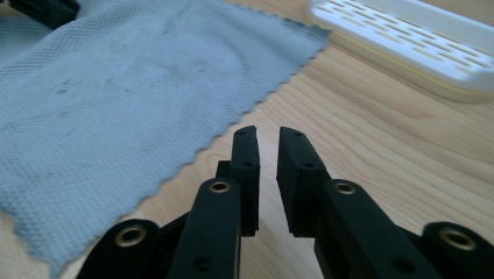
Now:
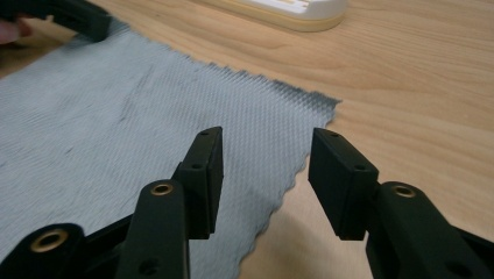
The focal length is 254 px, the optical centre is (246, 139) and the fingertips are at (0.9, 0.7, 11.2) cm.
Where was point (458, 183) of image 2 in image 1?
out of view
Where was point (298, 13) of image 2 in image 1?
[456, 79]
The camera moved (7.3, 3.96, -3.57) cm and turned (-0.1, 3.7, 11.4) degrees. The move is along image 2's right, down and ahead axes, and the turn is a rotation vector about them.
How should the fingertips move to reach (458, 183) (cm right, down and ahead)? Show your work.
Match in image 1: out of view, so can't triangulate
Estimated depth ≈ 13.1 cm
Right of the camera = (x − centre x) × depth ÷ focal length = (458 − 246) × 13.1 ÷ 254 = 10.9 cm
Down from the camera = (y − centre y) × depth ÷ focal length = (183 − 139) × 13.1 ÷ 254 = 2.3 cm
Offset = (right, down, depth) − fingertips = (10.9, 2.3, 13.1) − (0.9, 0.7, 11.2) = (10.0, 1.6, 1.9) cm
Would the fingertips close on that exact spot? no
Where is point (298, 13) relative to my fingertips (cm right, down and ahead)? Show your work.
Match in image 1: (456, 79)
Lens distortion: small
Without the rotation = (456, 79) rotated by (0.1, -3.7, -11.4) degrees = (415, 44)
Parallax in x = 415 − 298 = 117 px
Pixels from centre = 415 − 246 = 169 px
Depth = (focal length × move right − pixels from centre × move ahead) ÷ parallax = (254 × 7.3 − 169 × (-3.57)) ÷ 117 = (1854.2 − (-603.33)) ÷ 117 = 2457.53 ÷ 117 = 21.0 cm
Right of the camera = (x − centre x) × depth ÷ focal length = (298 − 246) × 21.0 ÷ 254 = 4.3 cm
Down from the camera = (y − centre y) × depth ÷ focal length = (13 − 139) × 21.0 ÷ 254 = -10.4 cm
Offset = (right, down, depth) − fingertips = (4.3, -10.4, 21.0) − (0.9, 0.7, 11.2) = (3.4, -11.1, 9.8) cm
Would the fingertips close on that exact spot? no
